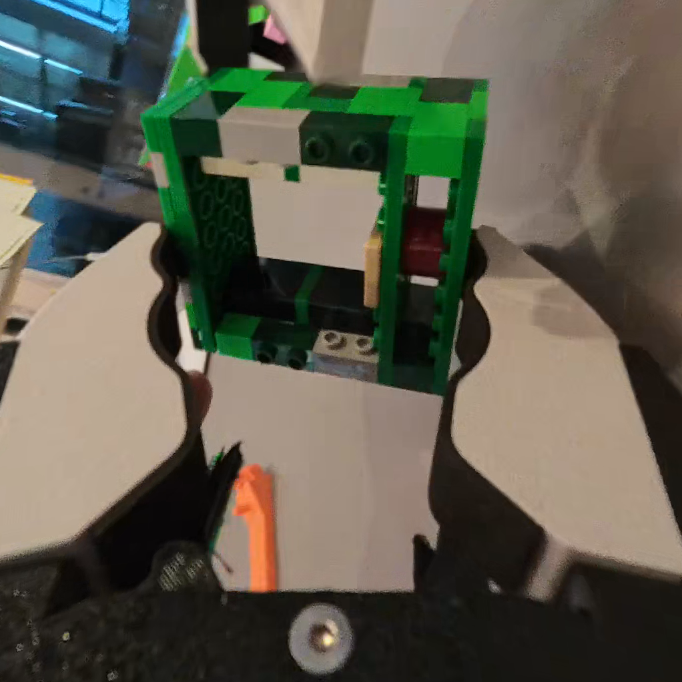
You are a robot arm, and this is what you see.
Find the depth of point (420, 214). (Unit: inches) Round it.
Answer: 4 inches
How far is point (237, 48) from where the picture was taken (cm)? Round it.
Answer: 13 centimetres
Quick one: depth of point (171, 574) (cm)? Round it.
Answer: 6 centimetres
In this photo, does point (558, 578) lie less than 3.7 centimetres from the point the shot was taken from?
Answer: nope
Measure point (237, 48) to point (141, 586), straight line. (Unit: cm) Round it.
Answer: 13 centimetres
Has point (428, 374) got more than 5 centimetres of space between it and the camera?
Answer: yep
